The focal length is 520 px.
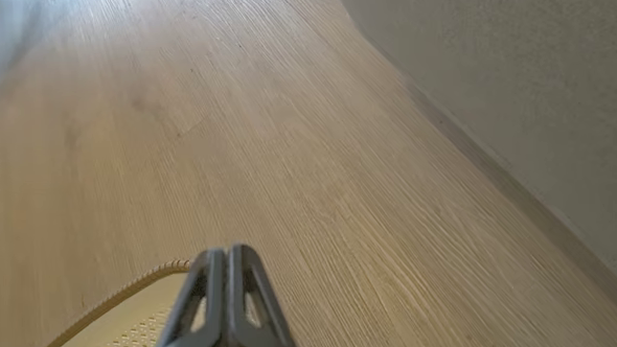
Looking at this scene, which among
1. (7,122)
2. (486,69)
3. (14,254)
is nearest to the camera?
(486,69)

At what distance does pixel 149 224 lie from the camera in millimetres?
730

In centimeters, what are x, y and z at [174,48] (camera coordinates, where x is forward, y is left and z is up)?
(92.2, 24.5, 22.9)

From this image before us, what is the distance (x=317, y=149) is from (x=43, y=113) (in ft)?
2.321

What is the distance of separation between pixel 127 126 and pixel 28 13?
78.0cm

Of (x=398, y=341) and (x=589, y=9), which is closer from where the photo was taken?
(x=589, y=9)

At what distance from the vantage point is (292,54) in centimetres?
76.0

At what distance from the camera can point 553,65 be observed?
0.245 meters

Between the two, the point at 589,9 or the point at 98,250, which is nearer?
the point at 589,9

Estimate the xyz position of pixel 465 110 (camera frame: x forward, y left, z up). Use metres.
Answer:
(0.382, -0.107, 0.044)

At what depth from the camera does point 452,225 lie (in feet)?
1.741

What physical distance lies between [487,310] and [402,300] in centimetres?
7.6

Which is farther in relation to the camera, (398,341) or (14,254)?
(14,254)

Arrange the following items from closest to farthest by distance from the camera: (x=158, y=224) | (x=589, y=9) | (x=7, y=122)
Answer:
(x=589, y=9)
(x=158, y=224)
(x=7, y=122)

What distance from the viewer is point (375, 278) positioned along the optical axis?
21.20 inches

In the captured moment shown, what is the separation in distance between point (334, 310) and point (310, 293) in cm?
3.5

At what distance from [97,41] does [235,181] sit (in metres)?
0.609

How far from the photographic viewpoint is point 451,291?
0.500 metres

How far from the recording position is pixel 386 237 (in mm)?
555

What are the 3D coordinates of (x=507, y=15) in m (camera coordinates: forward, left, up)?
(0.256, -0.091, 0.073)

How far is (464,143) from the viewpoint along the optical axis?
0.567m

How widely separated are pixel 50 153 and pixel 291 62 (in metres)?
0.536

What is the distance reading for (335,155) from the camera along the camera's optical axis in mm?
637
